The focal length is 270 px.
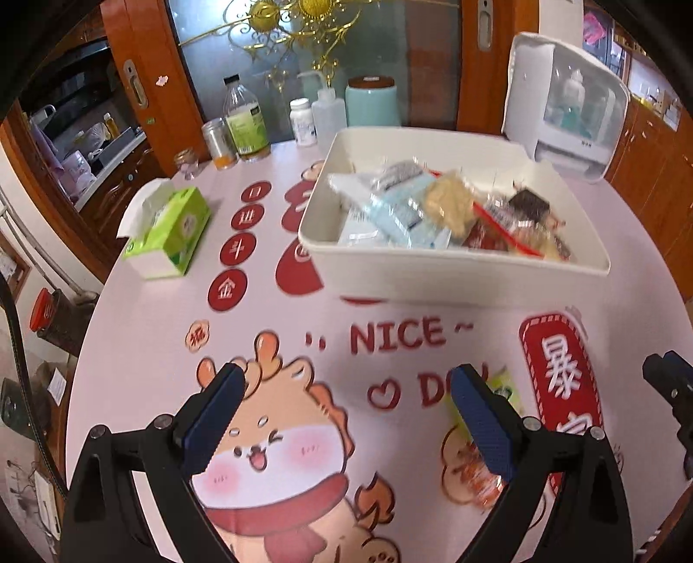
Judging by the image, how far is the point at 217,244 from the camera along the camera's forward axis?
356mm

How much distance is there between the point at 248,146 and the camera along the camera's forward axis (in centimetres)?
45.7

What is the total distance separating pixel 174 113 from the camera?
430mm

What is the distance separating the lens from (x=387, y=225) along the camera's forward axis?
249 mm

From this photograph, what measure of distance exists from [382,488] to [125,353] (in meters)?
0.355

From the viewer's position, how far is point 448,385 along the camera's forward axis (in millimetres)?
219

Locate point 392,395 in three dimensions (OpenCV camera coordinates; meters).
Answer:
(0.043, 0.090, 0.222)

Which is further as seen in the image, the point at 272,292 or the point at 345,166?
the point at 345,166

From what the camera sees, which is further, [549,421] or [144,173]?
[144,173]

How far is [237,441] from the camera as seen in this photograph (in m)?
0.207

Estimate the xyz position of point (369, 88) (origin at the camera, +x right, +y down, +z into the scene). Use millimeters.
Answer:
(45, -363, 369)

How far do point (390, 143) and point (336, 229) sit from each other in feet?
0.552

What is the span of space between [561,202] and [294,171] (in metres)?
0.436

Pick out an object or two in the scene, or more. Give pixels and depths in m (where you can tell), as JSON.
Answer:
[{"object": "green tissue box", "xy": [173, 225], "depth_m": 0.300}, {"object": "white countertop cabinet", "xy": [568, 104]}, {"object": "white bin", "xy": [455, 273], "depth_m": 0.212}]

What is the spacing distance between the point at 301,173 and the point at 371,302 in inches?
11.48

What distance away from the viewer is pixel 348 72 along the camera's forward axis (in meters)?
0.425

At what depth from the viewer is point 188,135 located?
1.593ft

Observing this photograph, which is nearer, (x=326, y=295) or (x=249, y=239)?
(x=326, y=295)
